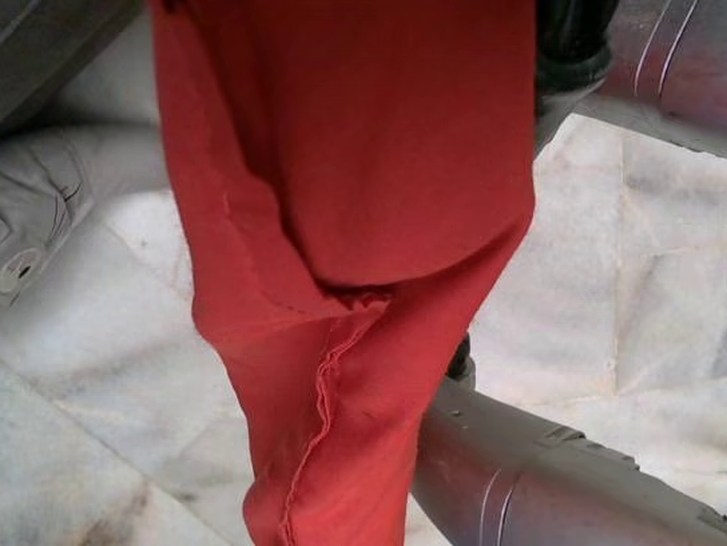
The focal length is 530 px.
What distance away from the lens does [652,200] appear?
0.80 metres

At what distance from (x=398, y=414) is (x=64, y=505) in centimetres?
98.8

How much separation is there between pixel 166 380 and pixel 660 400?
0.83m

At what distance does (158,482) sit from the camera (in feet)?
2.85

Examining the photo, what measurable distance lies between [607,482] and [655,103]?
0.618 ft

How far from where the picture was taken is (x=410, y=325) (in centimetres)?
7.1

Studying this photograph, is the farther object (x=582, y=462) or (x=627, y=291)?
(x=627, y=291)

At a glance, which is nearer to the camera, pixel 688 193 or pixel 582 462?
pixel 582 462

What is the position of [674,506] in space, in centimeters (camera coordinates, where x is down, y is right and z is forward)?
(11.0, 14.6, 24.3)

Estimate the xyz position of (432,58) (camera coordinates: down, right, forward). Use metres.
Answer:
(-0.026, 0.008, 0.062)

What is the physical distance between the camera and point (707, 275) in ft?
2.78

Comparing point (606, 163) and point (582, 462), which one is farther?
point (606, 163)

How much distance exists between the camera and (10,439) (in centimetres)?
82.9

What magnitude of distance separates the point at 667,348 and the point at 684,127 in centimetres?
76.8

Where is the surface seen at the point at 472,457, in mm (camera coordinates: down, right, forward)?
(111, 66, 318)

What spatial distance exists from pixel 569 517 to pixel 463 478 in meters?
0.07

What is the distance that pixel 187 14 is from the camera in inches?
2.39

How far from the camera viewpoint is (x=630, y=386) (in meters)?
0.90

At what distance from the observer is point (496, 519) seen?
0.29m

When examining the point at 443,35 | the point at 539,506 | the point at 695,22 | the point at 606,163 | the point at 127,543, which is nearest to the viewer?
the point at 443,35

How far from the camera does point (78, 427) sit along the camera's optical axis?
32.76 inches

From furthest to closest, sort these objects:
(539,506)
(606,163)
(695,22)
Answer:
(606,163) → (539,506) → (695,22)

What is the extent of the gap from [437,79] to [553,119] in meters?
0.02
